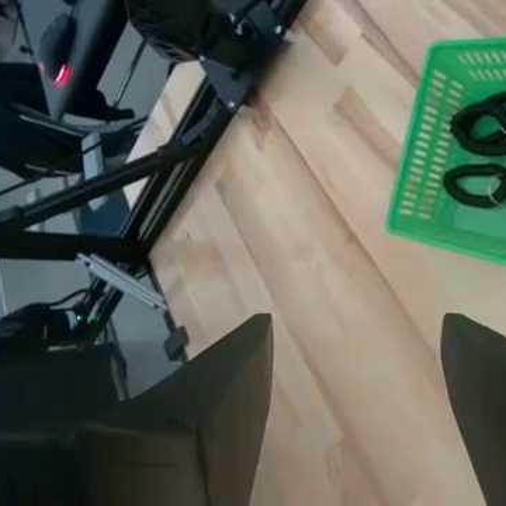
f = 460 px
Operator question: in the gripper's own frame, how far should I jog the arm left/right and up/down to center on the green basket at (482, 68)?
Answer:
11.7 centimeters to the right / 6.9 centimeters up.
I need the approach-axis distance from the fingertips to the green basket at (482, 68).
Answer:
~28.4 centimeters.
